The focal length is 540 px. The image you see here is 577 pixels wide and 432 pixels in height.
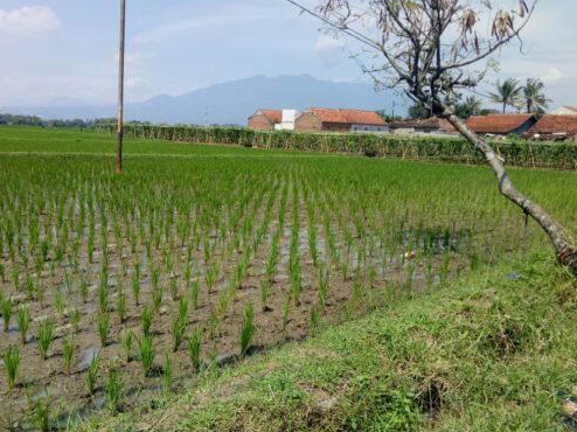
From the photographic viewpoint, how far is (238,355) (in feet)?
13.1

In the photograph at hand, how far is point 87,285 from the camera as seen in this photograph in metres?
5.24

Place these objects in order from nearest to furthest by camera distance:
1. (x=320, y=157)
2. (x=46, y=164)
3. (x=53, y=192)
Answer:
(x=53, y=192), (x=46, y=164), (x=320, y=157)

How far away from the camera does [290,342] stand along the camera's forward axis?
429cm

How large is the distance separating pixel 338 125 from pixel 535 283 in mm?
56315

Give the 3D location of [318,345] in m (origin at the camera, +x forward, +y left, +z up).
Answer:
(3.65, -0.20, -0.87)

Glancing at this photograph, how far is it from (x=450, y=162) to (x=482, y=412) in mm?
27591

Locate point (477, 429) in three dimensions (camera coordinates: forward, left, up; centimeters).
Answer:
(282, -97, -110)

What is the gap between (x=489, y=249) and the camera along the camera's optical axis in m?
8.33

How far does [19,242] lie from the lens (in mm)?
6542

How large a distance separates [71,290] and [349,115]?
59.1 m

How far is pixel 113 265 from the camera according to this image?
20.3 feet

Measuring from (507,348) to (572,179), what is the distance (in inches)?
707

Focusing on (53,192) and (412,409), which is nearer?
(412,409)

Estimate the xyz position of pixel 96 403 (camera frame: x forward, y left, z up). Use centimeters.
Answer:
(318, 116, -113)

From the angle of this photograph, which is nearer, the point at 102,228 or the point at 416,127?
the point at 102,228

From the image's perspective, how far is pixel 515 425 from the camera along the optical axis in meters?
2.90

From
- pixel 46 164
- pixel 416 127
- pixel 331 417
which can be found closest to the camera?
pixel 331 417

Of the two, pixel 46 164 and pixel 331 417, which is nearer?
pixel 331 417

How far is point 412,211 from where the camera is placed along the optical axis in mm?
11212

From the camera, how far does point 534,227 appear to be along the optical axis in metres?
10.5

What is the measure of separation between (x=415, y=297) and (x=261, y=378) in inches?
120

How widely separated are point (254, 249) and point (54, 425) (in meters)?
4.35
